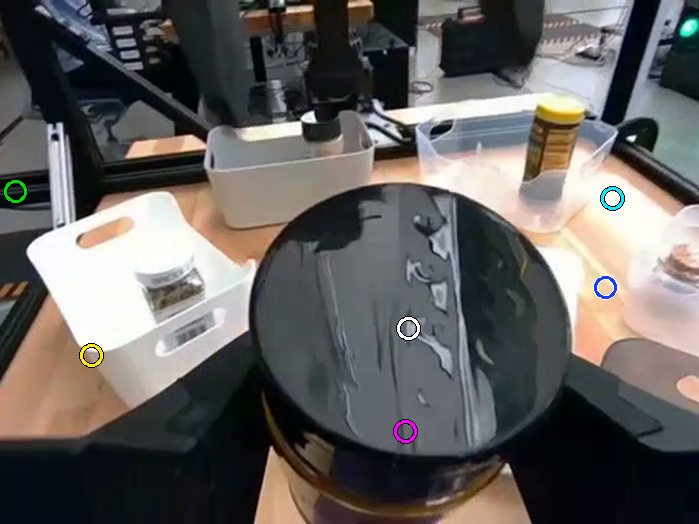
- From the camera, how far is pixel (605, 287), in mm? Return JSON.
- {"answer_mm": 450}
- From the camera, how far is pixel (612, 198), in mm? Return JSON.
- {"answer_mm": 571}
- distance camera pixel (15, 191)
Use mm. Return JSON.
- {"answer_mm": 667}
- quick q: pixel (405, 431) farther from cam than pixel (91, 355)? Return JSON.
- {"answer": false}
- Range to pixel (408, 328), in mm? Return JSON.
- {"answer_mm": 64}
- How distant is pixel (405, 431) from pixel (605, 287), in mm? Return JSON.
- {"answer_mm": 458}
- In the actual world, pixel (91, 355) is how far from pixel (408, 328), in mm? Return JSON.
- {"answer_mm": 319}
